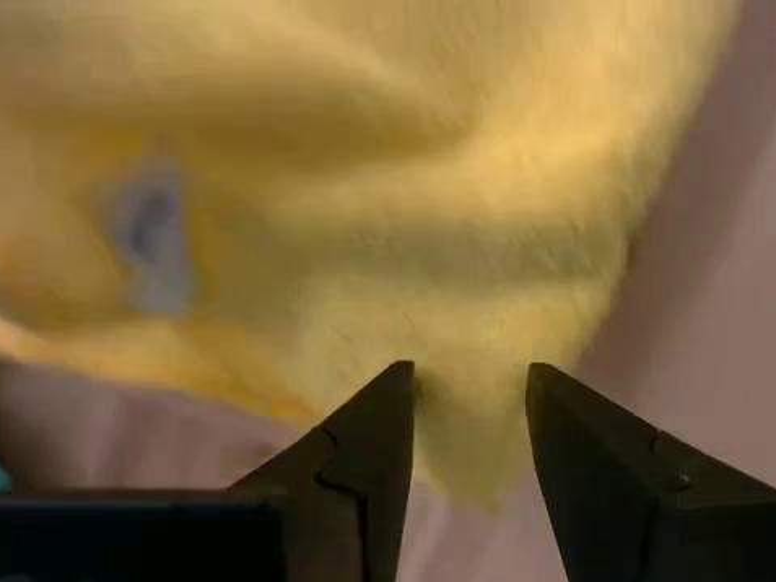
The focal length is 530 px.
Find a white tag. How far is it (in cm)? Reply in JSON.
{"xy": [147, 213], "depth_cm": 11.9}
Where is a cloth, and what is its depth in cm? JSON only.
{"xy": [412, 147], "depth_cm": 11.5}
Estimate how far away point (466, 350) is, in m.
0.121
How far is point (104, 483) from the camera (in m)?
0.131
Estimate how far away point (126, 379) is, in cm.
12.5
